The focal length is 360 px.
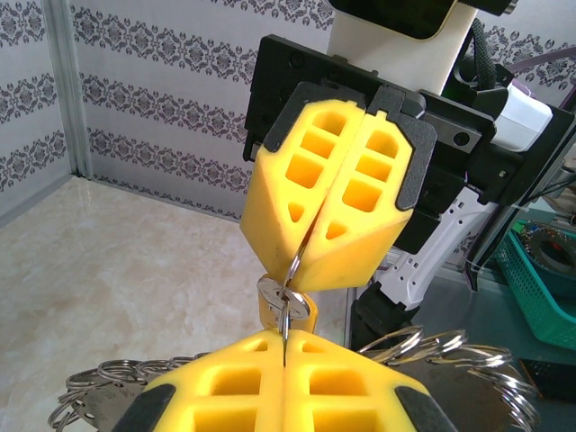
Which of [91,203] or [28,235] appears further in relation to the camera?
[91,203]

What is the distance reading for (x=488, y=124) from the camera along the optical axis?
0.481 ft

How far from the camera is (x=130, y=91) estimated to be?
2.627 ft

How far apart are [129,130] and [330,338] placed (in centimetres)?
66.9

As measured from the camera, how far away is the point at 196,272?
2.314 ft

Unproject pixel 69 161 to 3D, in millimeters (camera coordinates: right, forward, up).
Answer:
(-549, 908, 149)

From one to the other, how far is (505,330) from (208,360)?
841mm

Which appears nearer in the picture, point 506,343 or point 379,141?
point 379,141

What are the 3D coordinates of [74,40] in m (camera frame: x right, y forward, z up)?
(-0.449, 0.757, 0.387)

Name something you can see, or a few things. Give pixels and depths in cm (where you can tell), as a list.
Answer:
- teal basket (549, 279): 76.0 cm
- yellow tag (267, 311)

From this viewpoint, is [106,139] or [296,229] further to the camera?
[106,139]

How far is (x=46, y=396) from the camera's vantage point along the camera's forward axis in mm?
475

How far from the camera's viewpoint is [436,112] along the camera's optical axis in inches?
5.85

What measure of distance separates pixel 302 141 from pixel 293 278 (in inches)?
1.83

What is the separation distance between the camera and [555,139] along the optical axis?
390 millimetres

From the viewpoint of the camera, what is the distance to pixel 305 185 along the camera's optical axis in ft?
0.373

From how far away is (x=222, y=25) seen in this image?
684 millimetres

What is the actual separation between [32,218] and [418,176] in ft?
2.763
